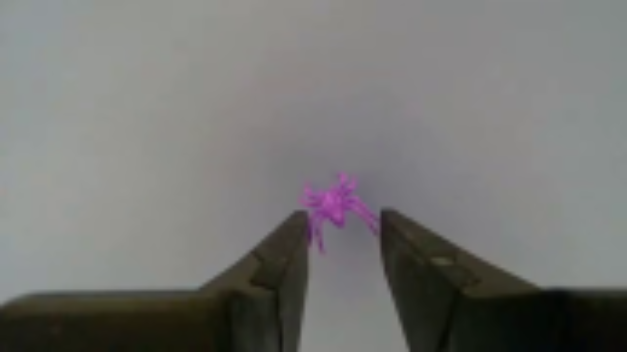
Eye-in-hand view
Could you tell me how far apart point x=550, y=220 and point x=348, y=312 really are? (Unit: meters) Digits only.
0.088
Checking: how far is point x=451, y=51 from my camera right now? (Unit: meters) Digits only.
0.121
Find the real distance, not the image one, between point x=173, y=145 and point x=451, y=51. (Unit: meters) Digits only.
0.118
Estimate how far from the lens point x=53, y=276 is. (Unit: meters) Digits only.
0.145
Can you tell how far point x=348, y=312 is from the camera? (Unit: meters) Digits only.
0.132
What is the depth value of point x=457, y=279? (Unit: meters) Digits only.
0.061
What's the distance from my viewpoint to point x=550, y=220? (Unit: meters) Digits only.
0.123
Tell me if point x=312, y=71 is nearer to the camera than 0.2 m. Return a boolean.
True
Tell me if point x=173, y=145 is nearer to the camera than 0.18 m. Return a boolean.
True
